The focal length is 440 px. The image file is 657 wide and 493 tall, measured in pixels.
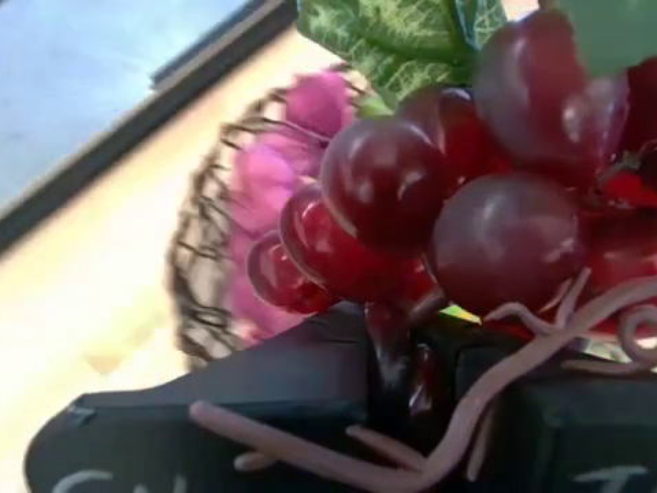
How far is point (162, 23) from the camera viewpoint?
1.420 m

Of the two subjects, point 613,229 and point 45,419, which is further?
point 45,419

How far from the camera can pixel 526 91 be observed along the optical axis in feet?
0.222

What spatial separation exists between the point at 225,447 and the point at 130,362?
37.3 cm

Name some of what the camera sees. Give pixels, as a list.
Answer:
- brownish tendril [535,344]

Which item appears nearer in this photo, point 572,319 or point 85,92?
point 572,319

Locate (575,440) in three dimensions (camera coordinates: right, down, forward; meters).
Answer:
(0.022, 0.017, 0.038)

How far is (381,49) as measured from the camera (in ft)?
0.306

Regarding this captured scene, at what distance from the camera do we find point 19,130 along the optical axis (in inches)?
51.25

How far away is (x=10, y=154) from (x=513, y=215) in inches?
61.62

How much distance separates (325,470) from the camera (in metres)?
0.040

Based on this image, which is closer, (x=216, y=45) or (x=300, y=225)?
(x=300, y=225)

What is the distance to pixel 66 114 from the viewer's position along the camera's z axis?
1.323 m

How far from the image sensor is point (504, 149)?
7.4cm

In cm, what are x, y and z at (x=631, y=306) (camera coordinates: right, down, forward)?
(4.4, 0.9, 6.3)

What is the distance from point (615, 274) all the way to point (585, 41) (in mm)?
35

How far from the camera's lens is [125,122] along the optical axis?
1.390ft

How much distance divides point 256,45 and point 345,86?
0.208 meters
